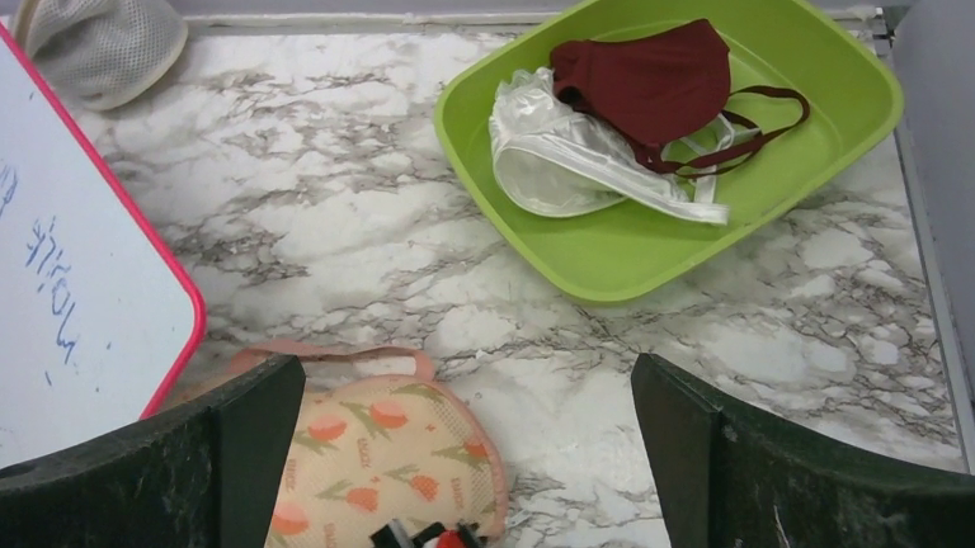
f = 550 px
1. Give the horizontal offset in the image from the fingertips to the pink strap. I need it in inches.
5.8 to the left
2. Could you estimate how far the pink edging @ x=198, y=324 is from the fingertips of the gripper, in inches? Digits only.
10.3
3. 20 inches forward along the gripper axis — would that still leave it short of the pink strap?
No
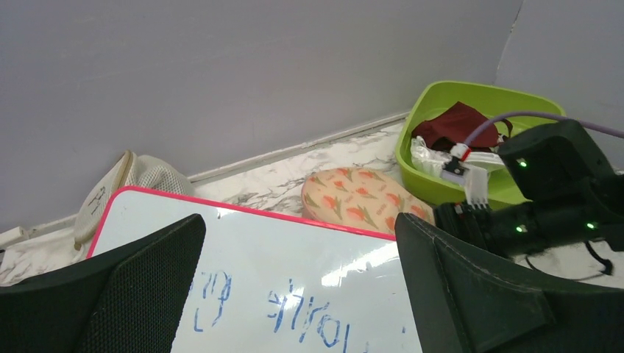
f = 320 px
4. Give the horizontal offset in the image from the fingertips to the pink edging. I need it in inches.
0.9 to the left
5. 2 inches forward along the gripper axis — would that still leave it short of the pink edging?
Yes
